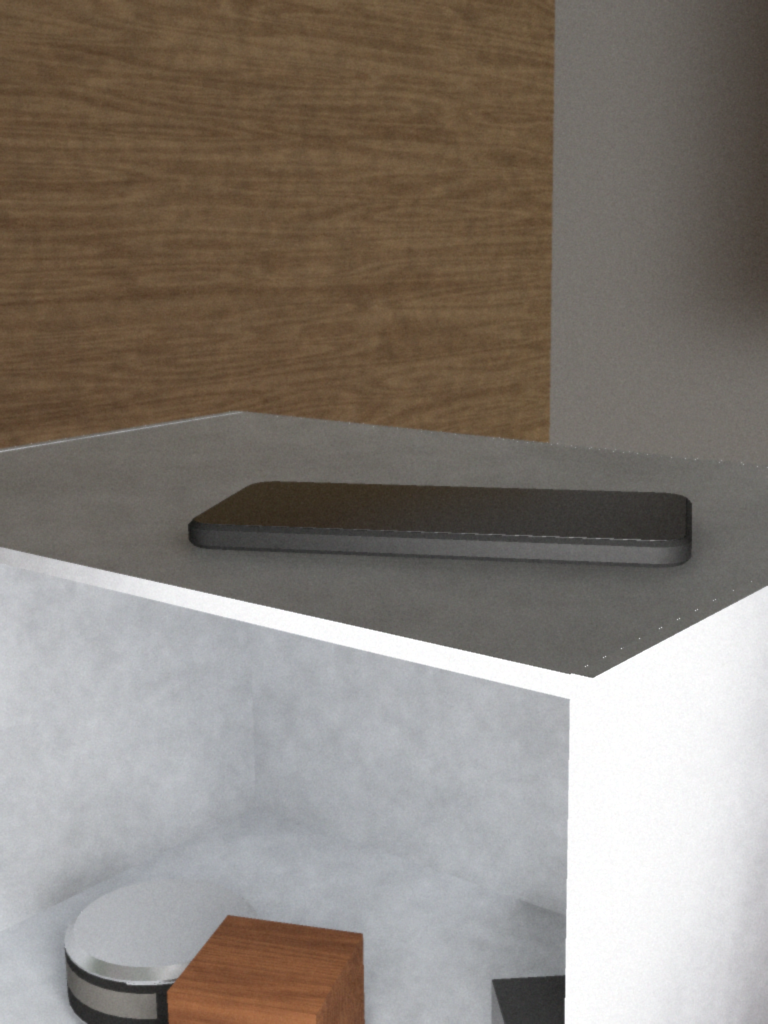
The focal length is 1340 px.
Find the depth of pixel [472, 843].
Looks like 0.69 m.
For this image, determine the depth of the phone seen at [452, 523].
Depth: 0.42 m.
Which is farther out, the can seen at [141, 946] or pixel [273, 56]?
Pixel [273, 56] is further.
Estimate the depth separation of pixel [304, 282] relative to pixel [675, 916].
Around 4.37 m, I think.
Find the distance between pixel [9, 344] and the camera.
It's about 3.91 m away.
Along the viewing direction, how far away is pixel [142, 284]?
I'd estimate 4.22 m.
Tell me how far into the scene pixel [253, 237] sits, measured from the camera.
Maybe 4.52 m.
